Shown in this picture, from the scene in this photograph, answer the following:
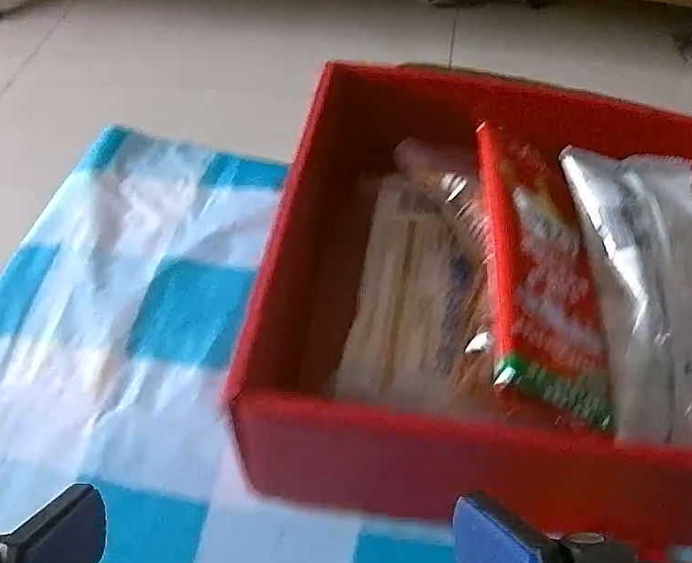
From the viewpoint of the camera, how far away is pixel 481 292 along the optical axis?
270 millimetres

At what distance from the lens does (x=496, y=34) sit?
2.861 ft

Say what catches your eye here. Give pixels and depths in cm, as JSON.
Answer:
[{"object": "blue-and-white checked cloth", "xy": [120, 366], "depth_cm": 27.6}, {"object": "red box", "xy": [470, 458], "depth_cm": 19.2}, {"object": "silver pack", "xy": [653, 292], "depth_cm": 24.0}, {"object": "beige pack", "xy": [405, 302], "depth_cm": 27.3}, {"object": "red pack", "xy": [548, 292], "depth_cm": 23.5}]

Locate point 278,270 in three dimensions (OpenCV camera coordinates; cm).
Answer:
(-2.2, -0.4, 22.7)

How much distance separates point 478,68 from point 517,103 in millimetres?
563

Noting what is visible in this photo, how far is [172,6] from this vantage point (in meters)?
0.93

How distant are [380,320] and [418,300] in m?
0.02

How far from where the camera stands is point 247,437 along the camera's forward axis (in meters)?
0.20

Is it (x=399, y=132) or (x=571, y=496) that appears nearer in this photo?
(x=571, y=496)

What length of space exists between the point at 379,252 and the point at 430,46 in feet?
2.11

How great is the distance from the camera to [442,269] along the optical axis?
285 millimetres

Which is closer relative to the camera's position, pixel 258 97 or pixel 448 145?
pixel 448 145

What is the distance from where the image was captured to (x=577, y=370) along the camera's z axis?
0.23 m

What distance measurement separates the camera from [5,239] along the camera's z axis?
681 mm

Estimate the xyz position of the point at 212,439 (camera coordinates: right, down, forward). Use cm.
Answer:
(-5.1, 6.0, 25.7)

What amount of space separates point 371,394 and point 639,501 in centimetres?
10.1

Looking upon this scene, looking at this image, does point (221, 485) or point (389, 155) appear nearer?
point (221, 485)

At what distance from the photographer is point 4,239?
681 mm
